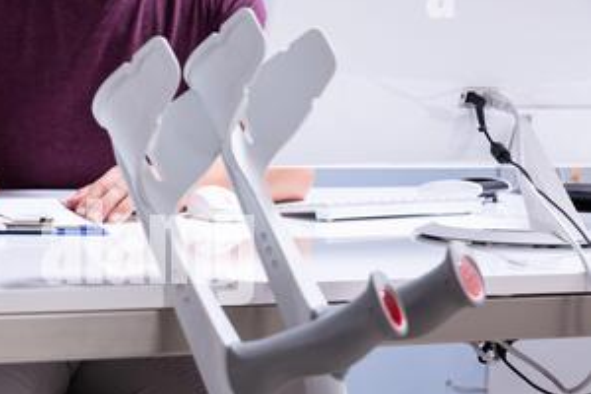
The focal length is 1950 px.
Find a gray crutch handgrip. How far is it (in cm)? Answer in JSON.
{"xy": [316, 345], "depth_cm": 141.0}
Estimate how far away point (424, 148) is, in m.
1.940
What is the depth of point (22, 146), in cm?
253.3
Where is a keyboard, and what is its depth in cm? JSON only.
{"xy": [391, 203], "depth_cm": 217.3}
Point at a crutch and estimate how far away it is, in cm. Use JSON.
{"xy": [300, 298], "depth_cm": 155.9}
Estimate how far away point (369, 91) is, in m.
1.900
